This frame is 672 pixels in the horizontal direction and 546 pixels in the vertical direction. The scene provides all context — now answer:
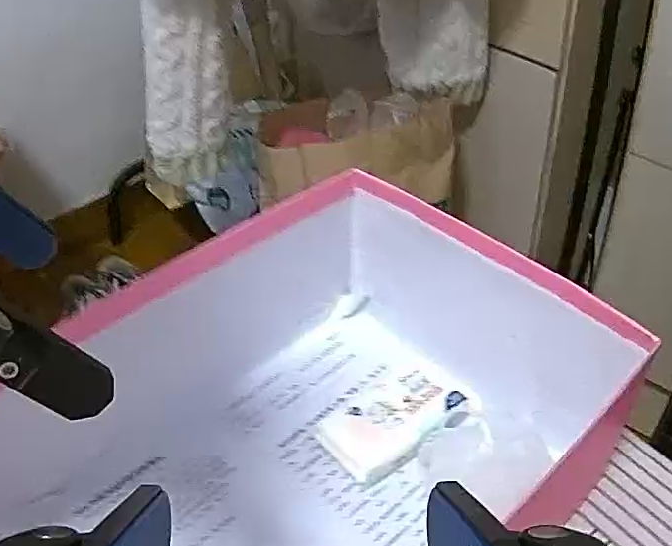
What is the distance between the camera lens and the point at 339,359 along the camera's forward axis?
46.1 cm

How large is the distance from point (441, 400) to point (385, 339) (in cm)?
7.6

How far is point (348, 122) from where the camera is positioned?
1214 millimetres

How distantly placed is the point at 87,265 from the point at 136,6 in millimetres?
575

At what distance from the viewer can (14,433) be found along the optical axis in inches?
12.83

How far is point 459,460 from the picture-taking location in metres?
0.399

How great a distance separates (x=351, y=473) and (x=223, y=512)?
71 millimetres

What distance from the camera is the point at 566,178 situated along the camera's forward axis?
1.311 m

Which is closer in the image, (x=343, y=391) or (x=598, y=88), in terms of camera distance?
(x=343, y=391)

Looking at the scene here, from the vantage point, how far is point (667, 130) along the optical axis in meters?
0.949

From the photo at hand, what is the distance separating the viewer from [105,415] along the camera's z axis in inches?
14.58

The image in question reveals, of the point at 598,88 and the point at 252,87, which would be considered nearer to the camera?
the point at 598,88

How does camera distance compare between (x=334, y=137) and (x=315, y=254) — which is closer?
(x=315, y=254)

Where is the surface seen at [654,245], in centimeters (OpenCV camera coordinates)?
(48.2, -4.9, 104.9)

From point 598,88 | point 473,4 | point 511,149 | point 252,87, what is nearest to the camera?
point 598,88

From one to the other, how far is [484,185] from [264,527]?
1.101m

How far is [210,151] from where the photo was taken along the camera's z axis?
3.346ft

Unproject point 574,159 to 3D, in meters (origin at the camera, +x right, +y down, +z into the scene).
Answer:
(0.435, -0.211, 1.298)

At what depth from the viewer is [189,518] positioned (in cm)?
36.7

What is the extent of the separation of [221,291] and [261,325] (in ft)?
0.161

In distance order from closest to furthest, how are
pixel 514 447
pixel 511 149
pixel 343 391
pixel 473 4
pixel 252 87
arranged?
pixel 514 447, pixel 343 391, pixel 473 4, pixel 511 149, pixel 252 87

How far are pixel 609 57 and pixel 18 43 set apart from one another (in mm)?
1101

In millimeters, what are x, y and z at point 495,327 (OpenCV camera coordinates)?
(88, 29, 401)
